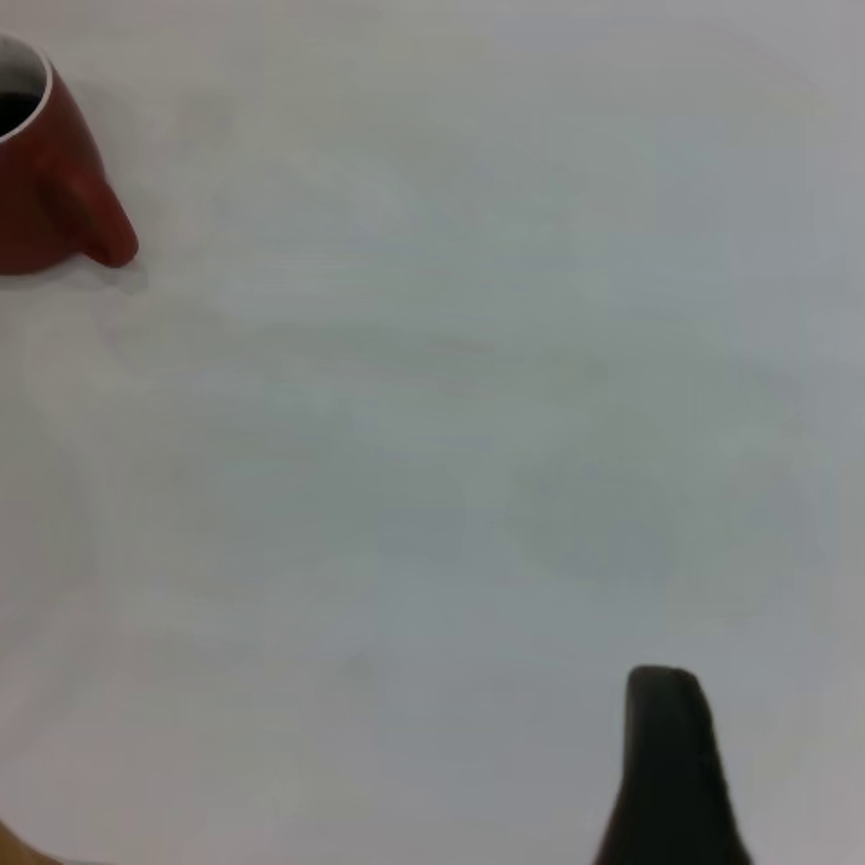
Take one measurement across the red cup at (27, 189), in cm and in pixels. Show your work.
True size ≈ 10.9 cm
Edge pixels: (27, 45), (27, 273)
Size in the image = 273 - 45 = 228 px
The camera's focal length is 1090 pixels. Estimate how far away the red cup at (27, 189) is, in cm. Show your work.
Distance from the camera = focal length × true size / size in the image = 1090 × 10.9 / 228 = 52.1 cm
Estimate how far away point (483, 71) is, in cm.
65.0
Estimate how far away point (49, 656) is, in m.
0.478
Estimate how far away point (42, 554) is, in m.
0.498
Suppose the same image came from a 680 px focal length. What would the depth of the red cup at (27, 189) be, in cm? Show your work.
Distance from the camera = focal length × true size / size in the image = 680 × 10.9 / 228 = 32.5 cm
